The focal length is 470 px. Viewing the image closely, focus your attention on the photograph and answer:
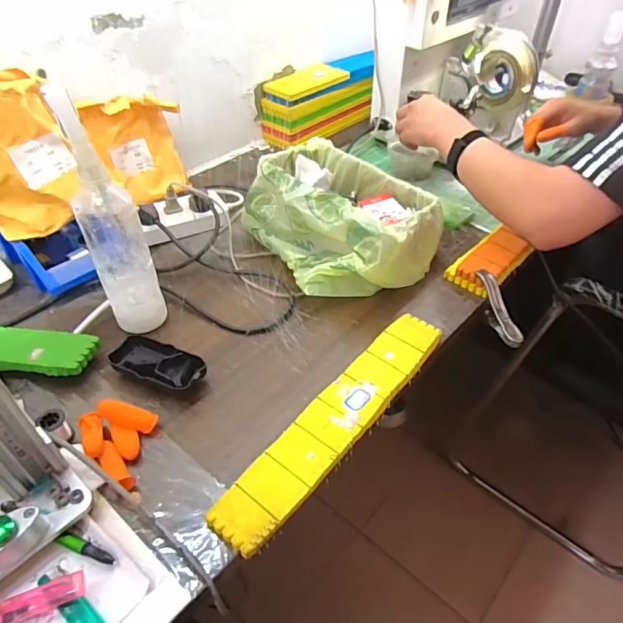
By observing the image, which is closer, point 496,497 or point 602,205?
point 602,205

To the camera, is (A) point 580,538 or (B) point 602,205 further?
(A) point 580,538

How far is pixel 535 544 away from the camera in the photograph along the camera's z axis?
1.015m

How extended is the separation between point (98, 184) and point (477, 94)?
2.178 feet

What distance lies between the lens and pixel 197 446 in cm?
49.3

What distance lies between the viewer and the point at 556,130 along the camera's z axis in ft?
2.806

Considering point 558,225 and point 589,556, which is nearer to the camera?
point 558,225

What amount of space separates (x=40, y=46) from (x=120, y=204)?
1.051ft

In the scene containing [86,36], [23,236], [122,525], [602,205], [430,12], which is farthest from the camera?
[430,12]

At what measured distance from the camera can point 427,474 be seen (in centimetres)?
116.4

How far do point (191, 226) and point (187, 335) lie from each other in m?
0.196

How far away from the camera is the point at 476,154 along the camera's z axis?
688 millimetres

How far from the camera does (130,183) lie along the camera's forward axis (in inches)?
31.16

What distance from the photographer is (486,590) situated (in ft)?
3.223

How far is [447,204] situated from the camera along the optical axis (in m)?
0.818

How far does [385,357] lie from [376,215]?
0.234 metres

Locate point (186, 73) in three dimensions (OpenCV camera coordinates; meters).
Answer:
(-0.205, -0.392, 0.820)

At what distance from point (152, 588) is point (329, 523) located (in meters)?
0.775

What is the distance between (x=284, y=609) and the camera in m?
0.975

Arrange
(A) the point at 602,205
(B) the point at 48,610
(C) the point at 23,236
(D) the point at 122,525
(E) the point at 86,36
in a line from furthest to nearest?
(E) the point at 86,36 → (C) the point at 23,236 → (A) the point at 602,205 → (D) the point at 122,525 → (B) the point at 48,610

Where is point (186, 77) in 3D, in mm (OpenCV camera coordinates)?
(-206, -388, 823)

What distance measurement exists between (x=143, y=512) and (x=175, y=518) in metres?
0.030

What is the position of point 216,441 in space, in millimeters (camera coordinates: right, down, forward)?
(-100, 139, 500)
